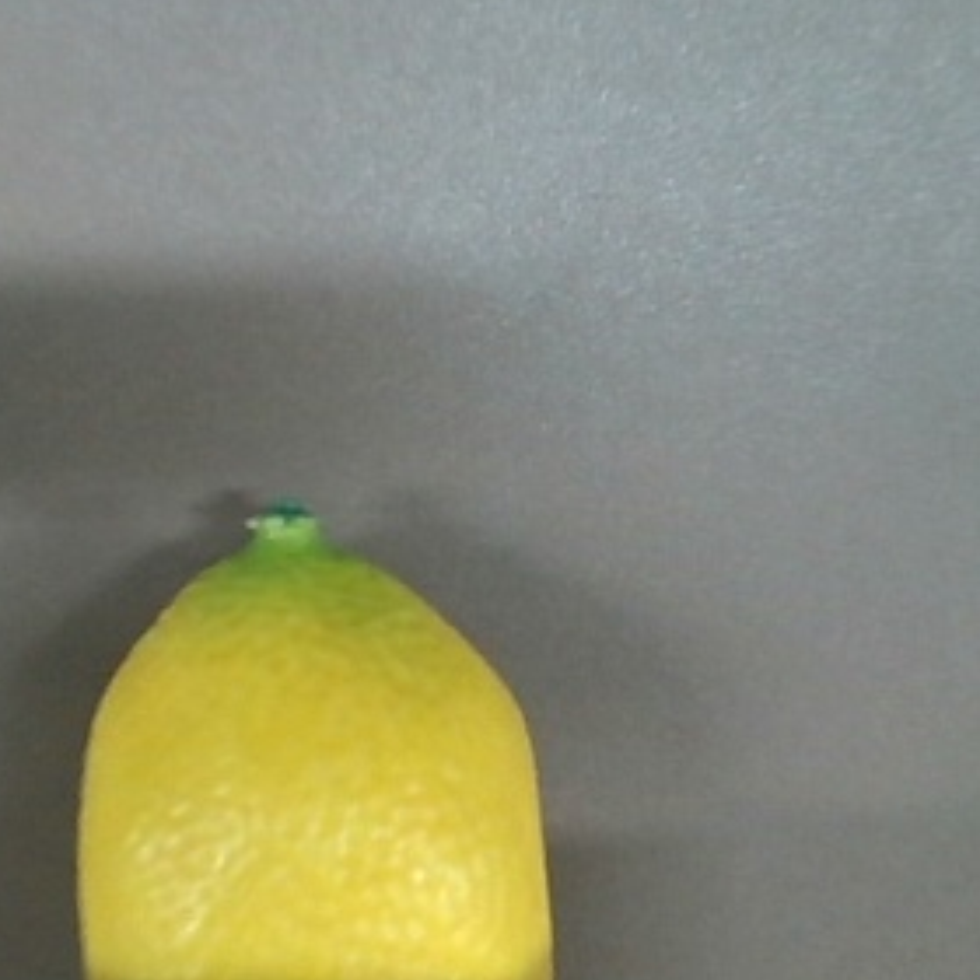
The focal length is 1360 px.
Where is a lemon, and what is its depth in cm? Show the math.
Position in the image: (313, 904)
Endpoints: (77, 879), (542, 848)
Size in pixels = sqrt((542 - 77)^2 + (879 - 848)^2) = 466 px
Actual size ≈ 5.5 cm
Distance = focal length * actual size / size in pixels = 1360 * 5.5 / 466 = 16.1 cm
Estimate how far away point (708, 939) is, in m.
0.21
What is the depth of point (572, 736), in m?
0.20
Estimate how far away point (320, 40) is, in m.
0.18
